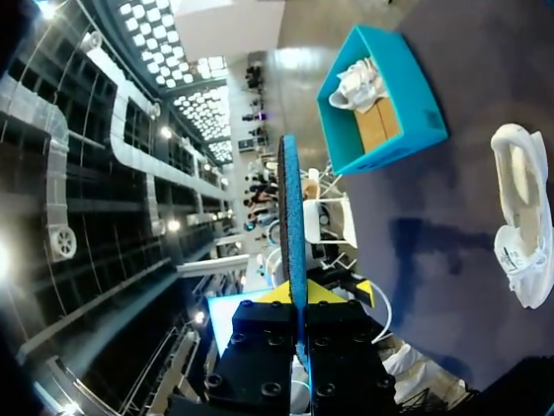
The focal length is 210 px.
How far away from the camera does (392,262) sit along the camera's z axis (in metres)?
0.613

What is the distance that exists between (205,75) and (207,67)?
38.0 cm

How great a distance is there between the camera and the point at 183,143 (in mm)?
7359

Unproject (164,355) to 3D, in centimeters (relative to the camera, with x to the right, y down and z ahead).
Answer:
(-348.3, 428.9, 432.1)

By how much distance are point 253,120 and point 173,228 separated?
4931 millimetres

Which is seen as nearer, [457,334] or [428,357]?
[457,334]

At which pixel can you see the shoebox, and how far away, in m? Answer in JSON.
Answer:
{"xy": [406, 111], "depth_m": 0.291}

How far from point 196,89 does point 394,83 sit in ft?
26.823

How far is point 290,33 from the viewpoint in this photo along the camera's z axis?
3266mm

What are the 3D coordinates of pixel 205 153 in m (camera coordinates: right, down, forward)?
(-3.048, -2.261, 8.249)

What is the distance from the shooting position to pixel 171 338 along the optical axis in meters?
5.002

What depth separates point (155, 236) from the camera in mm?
5902

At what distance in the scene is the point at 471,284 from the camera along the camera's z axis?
278 millimetres

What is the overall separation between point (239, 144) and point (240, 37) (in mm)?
4181

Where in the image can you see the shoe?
(524,218)

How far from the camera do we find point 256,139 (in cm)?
761.7

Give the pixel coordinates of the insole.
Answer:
[289,208]

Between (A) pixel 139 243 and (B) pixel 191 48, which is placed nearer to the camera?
(B) pixel 191 48

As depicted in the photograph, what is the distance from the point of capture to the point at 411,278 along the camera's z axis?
1.674ft

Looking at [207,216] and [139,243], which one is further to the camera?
[207,216]
